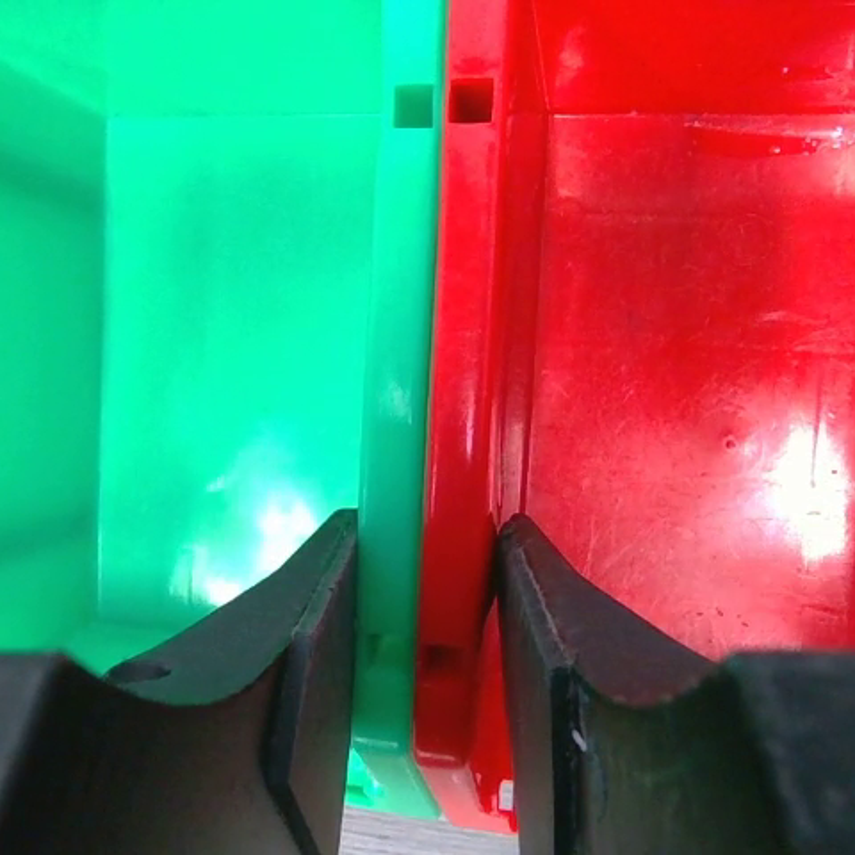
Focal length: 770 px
If the green bin at (x=123, y=177) were picked up and set down at the red plastic bin at (x=822, y=373), it would have traveled across the image to the right.
The answer for where the red plastic bin at (x=822, y=373) is vertically in the image relative to the green bin at (x=123, y=177) is down.
